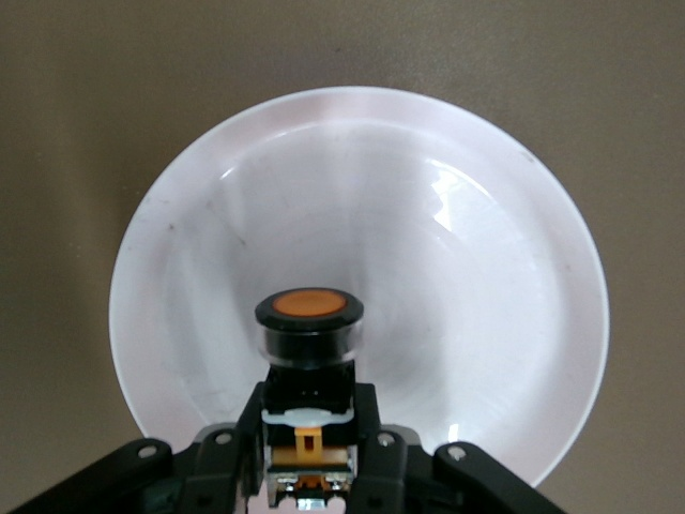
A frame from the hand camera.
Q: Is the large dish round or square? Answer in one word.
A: Round
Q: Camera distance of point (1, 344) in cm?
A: From where the picture was taken, point (1, 344) is about 17.9 centimeters away.
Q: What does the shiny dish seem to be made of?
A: Glossy plastic or ceramic
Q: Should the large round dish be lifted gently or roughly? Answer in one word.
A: Gently
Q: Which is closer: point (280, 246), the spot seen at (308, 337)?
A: Between the spot seen at (308, 337) and point (280, 246), the nearer to the camera turns out to be the spot seen at (308, 337).
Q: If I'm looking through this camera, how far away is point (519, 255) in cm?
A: Point (519, 255) is at a depth of 15.5 centimeters.
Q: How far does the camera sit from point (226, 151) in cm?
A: Point (226, 151) sits 14.5 centimeters from the camera.
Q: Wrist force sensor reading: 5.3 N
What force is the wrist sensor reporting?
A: The wrist sensor is reporting a force of 5.3 N.
